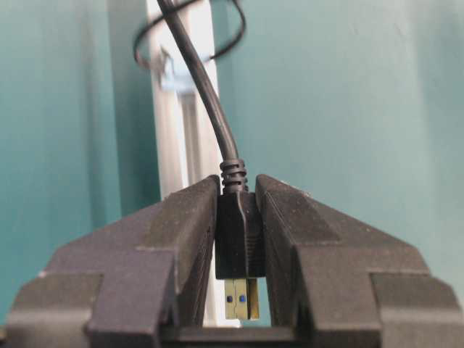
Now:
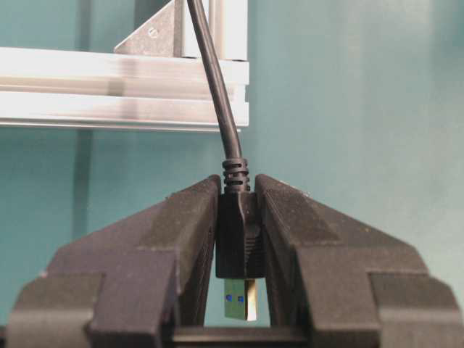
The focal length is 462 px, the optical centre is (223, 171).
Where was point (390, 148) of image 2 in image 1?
out of view
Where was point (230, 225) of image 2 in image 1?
moved
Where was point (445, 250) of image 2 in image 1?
out of view
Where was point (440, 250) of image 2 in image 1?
out of view
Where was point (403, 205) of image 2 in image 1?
out of view
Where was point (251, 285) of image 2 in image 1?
moved
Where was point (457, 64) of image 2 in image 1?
out of view
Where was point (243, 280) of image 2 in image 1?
moved
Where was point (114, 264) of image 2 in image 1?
on the gripper
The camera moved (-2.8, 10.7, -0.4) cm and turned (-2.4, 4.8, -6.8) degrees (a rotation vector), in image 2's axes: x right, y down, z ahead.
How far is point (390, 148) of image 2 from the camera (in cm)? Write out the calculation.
Same point in image 1: out of view, so can't triangulate
Depth by eye ≈ 25.0 cm
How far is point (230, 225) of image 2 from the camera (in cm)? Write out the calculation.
Same point in image 1: it moved, so can't triangulate
Depth by eye ≈ 14.6 cm
